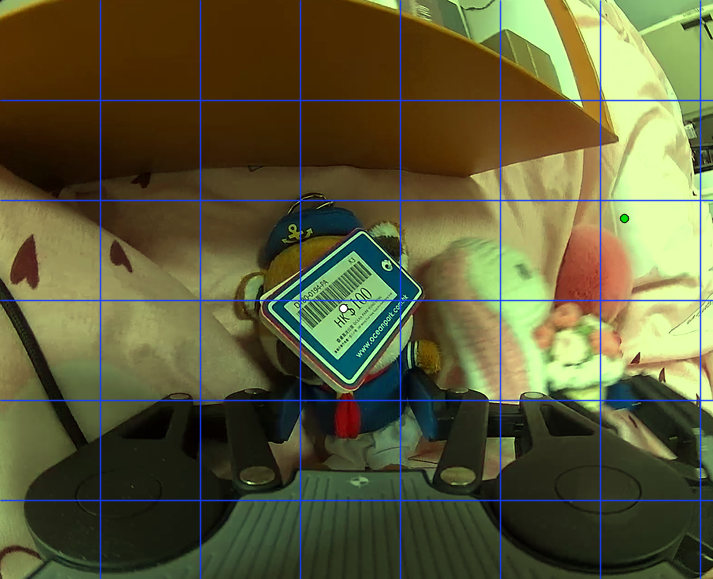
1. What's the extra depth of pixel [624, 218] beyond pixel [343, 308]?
0.117 m
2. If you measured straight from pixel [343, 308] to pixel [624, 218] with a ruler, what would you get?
0.280 m
